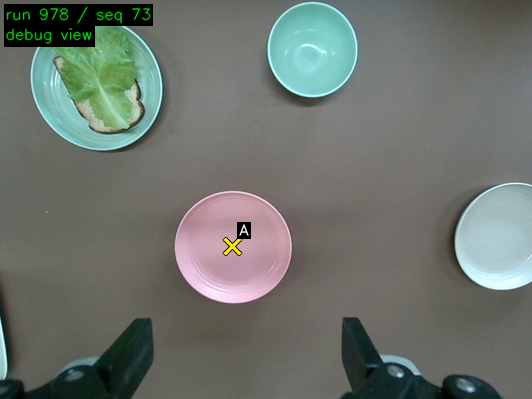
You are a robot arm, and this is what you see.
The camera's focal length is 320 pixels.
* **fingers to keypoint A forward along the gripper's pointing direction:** 40.6 centimeters
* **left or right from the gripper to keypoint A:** left
